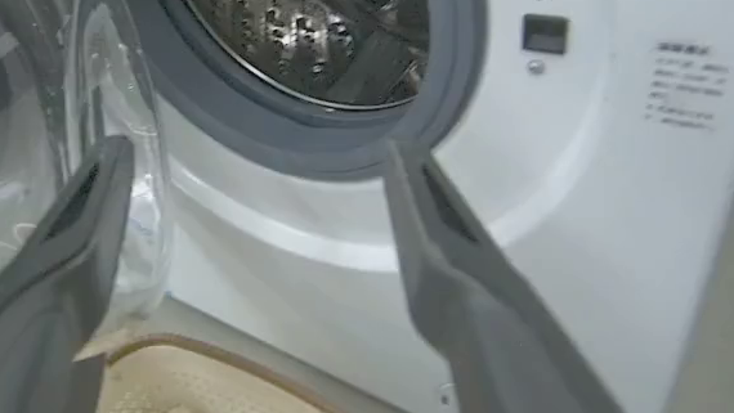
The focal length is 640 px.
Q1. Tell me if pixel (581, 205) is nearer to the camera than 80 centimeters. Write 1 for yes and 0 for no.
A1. 1

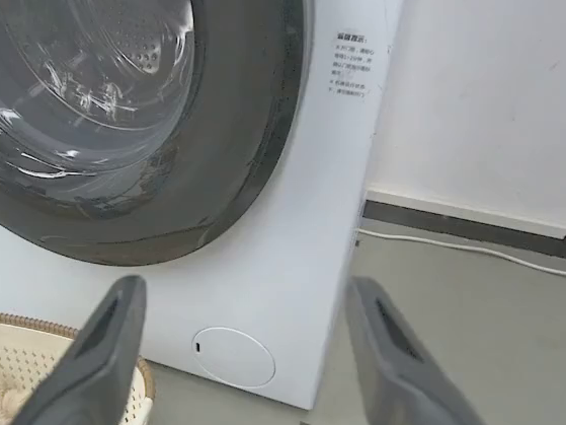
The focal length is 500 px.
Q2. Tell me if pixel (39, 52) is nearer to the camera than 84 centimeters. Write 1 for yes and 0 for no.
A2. 1

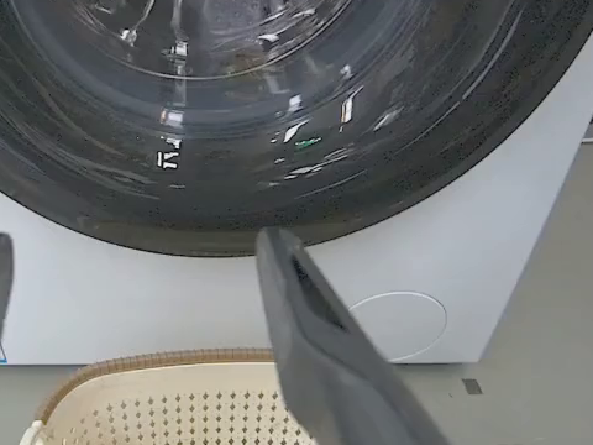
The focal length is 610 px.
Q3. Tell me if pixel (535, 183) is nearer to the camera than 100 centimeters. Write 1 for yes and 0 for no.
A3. 1

